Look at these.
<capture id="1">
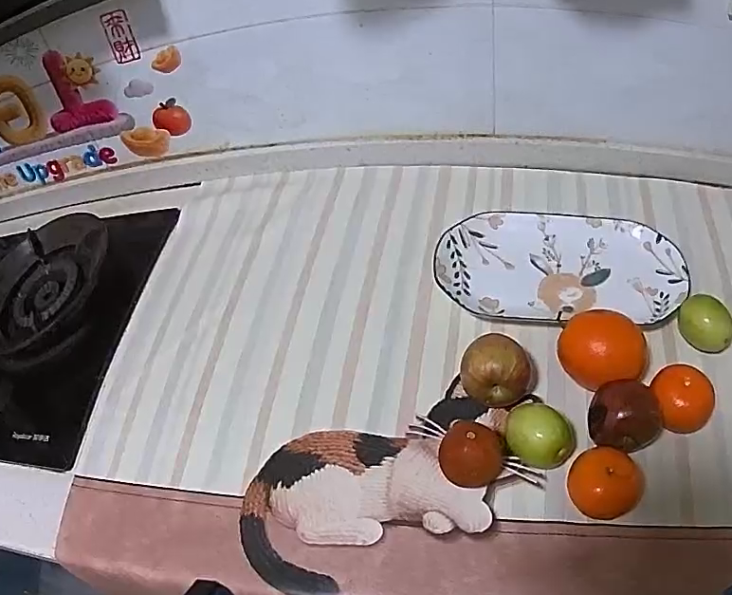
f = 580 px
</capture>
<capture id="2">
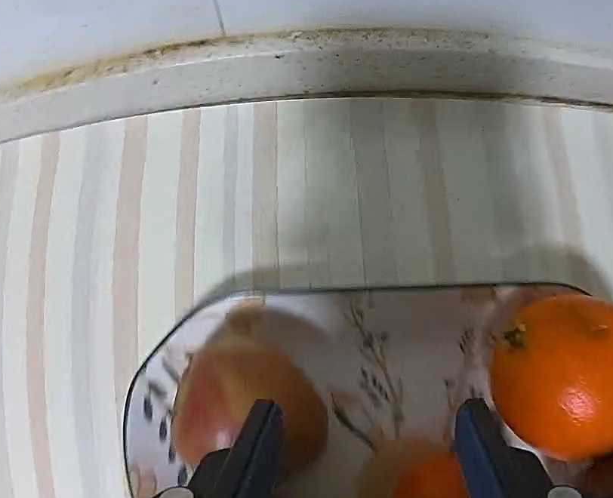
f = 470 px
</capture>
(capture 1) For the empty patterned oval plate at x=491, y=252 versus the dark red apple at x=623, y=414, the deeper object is the empty patterned oval plate.
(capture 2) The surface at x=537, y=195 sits 25 cm from the camera.
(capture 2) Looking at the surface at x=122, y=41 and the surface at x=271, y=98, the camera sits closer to the surface at x=122, y=41.
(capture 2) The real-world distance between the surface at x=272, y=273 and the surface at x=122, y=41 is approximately 15 cm.
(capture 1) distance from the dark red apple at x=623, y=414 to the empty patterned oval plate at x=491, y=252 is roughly 26 cm
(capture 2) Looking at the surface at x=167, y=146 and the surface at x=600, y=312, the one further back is the surface at x=167, y=146.
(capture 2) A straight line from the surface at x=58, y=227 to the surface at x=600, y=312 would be 29 cm long.
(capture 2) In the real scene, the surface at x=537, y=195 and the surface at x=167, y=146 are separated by 22 cm, point to point.
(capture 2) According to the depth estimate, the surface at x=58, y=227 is 26 cm from the camera.
